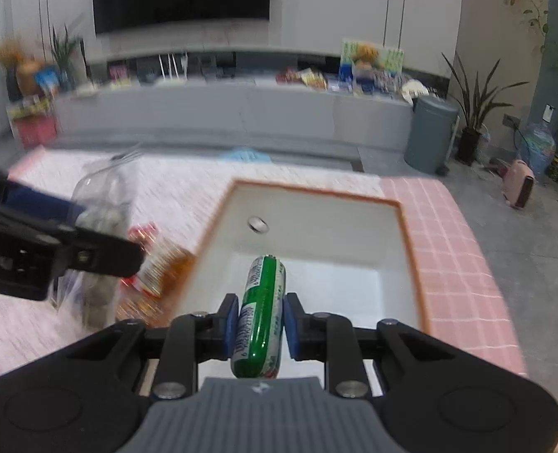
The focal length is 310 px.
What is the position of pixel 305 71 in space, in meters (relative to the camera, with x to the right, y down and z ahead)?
(0.173, -0.959, 1.758)

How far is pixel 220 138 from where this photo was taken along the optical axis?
1.767 m

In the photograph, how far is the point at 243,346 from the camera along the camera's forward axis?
0.373ft

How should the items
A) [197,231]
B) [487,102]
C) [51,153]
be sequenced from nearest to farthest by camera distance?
[197,231]
[51,153]
[487,102]

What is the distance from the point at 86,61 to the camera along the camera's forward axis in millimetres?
1751

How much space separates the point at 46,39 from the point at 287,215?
2.599m

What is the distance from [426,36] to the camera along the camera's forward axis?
4.911 feet

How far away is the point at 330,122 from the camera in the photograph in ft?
5.582

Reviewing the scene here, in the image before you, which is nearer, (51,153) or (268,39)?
(51,153)

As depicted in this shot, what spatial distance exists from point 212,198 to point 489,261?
1.117 m

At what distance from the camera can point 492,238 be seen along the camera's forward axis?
1.167 metres

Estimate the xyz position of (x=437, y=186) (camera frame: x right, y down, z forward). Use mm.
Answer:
(363, -91, 641)

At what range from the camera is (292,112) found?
169.0cm

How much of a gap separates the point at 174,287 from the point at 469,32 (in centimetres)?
215.0

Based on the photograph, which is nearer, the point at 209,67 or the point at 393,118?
the point at 393,118

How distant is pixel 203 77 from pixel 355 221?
5.655 feet

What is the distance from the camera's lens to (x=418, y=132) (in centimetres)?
150.2

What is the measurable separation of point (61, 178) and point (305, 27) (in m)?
1.605

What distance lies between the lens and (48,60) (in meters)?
1.680

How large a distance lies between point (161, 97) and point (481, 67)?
2.080 meters

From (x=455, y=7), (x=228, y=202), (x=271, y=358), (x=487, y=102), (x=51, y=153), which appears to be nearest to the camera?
(x=271, y=358)

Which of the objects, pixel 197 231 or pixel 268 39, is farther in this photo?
pixel 268 39

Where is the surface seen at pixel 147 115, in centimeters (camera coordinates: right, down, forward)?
(-82.8, -70.8, 176.5)
